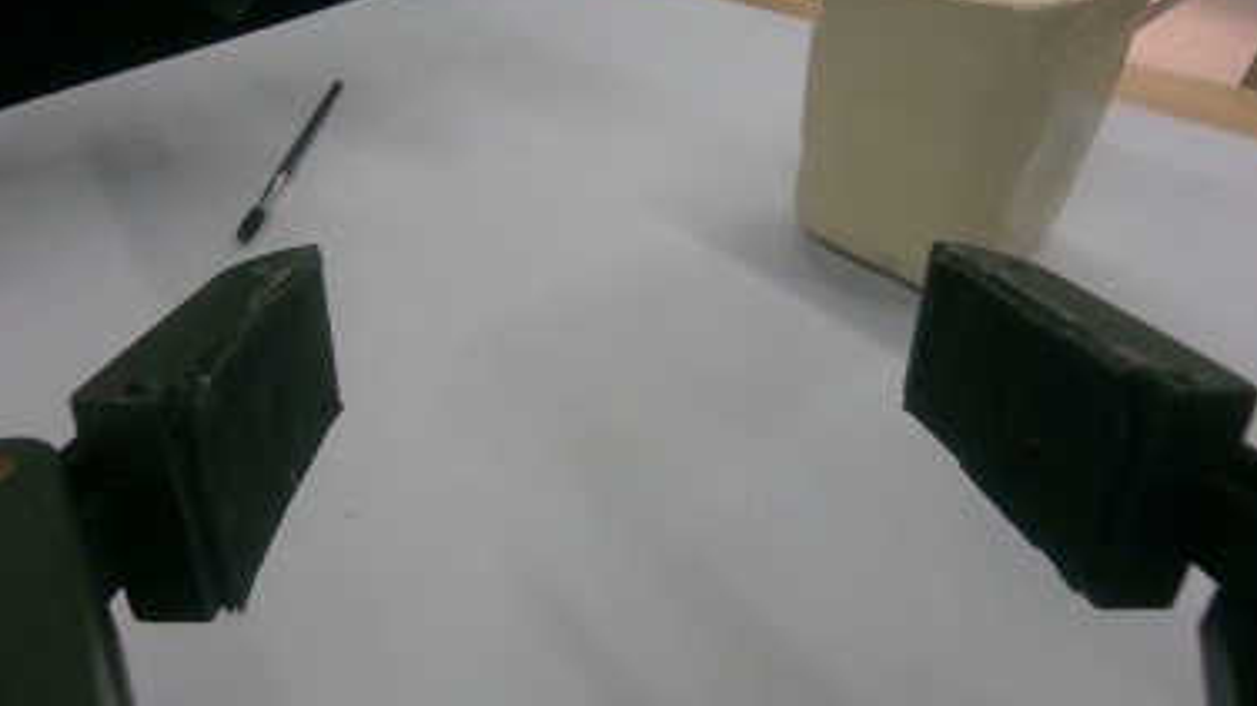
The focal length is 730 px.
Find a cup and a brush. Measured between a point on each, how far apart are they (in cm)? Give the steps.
Cup: pixel (961, 88), depth ≈ 21.6 cm
Brush: pixel (289, 162), depth ≈ 39.0 cm
Gap across the image ≈ 26.8 cm
Depth gap = 39.0 − 21.6 = 17.4 cm
Total distance = √(gap across the image² + depth gap²) = √(26.8² + 17.4²) = 32.0 cm
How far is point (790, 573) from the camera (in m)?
0.19
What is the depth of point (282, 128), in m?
0.43
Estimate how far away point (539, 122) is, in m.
0.40
